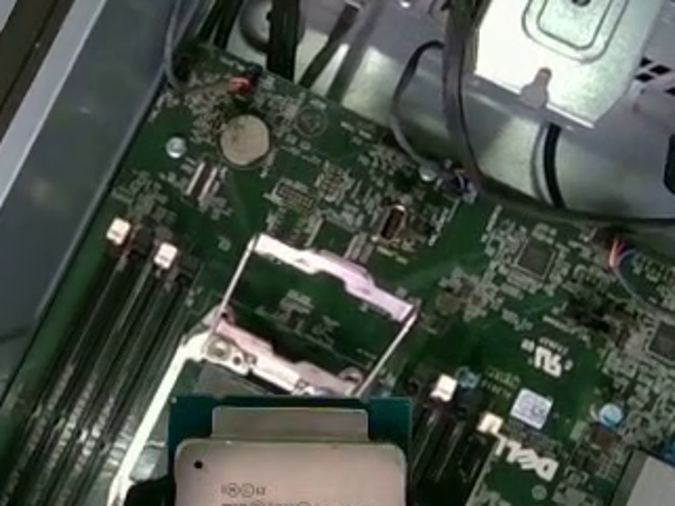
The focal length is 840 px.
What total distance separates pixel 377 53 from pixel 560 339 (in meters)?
0.14

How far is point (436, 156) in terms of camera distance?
0.34 meters

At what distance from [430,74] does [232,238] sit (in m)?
0.11

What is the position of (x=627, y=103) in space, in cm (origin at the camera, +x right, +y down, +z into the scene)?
(11.8, -6.2, 35.9)

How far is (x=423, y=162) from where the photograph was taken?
0.30 m

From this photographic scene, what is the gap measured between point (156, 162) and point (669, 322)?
0.686 ft

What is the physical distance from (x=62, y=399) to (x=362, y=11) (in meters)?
0.20

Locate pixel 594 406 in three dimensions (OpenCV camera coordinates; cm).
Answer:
(9.6, 5.8, 34.3)

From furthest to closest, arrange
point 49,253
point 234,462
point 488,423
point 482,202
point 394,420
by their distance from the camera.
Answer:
1. point 482,202
2. point 488,423
3. point 49,253
4. point 394,420
5. point 234,462

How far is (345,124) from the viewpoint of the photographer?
33.5cm

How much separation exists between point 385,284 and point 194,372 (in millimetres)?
82

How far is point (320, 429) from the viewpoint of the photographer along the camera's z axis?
16.9 centimetres

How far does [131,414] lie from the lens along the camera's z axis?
0.32m

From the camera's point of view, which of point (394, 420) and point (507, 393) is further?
point (507, 393)

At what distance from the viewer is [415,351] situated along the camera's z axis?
1.105 ft

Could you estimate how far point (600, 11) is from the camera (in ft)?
0.85

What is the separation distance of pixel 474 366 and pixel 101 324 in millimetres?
146

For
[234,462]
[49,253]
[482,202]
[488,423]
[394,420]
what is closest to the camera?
[234,462]

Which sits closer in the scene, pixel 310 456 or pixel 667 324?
pixel 310 456

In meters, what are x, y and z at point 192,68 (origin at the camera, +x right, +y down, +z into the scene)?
(-0.058, -0.075, 0.328)

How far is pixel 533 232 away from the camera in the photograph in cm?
34.2

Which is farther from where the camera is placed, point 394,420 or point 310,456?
point 394,420

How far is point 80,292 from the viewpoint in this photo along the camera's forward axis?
1.059ft
